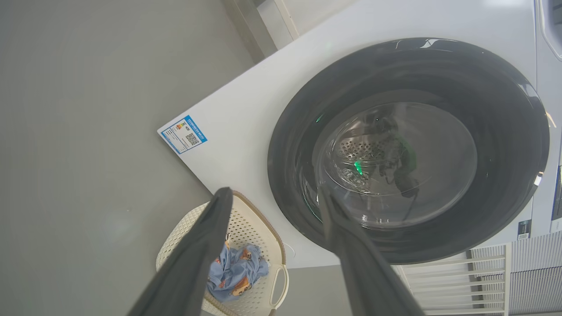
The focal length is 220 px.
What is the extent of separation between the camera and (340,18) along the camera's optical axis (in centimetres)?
31.2

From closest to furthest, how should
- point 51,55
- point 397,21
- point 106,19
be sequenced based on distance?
point 397,21 → point 51,55 → point 106,19

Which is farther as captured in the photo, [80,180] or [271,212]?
[271,212]

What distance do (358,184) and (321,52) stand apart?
31.5 centimetres

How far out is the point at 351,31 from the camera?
0.32 metres

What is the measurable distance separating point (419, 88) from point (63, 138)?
1.964 ft

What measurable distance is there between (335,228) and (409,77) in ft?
1.06

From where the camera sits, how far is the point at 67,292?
0.31 meters

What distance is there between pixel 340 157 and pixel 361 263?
42.9 centimetres

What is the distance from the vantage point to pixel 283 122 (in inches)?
15.12

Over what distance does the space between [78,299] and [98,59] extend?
46.2cm

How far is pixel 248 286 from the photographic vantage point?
0.51 metres

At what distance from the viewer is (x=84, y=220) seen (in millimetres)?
354

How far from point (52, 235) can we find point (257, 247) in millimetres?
417

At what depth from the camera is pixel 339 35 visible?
1.061 feet

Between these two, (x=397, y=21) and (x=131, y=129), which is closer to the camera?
(x=397, y=21)

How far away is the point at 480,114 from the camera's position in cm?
32.6

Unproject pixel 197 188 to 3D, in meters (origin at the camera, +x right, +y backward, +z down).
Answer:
(-0.217, -0.573, 0.096)

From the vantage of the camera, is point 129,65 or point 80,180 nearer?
point 80,180

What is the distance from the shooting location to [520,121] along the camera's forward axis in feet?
0.98

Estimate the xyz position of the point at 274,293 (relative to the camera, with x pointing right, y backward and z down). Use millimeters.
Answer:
(-13, -525, 345)

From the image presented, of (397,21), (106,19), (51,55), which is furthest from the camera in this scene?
(106,19)

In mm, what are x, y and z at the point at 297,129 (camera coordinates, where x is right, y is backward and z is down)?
(31, -386, -41)
